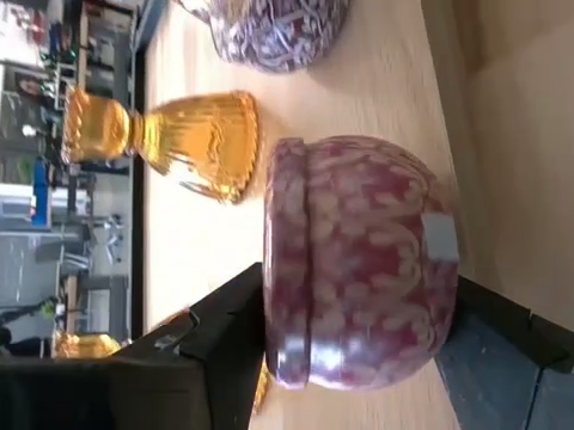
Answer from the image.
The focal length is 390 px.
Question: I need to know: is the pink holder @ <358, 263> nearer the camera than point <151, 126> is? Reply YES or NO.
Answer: YES

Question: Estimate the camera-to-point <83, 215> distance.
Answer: The camera is 343.4cm from point <83, 215>.

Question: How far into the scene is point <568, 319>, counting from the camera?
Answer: Somewhere near 11.9cm.

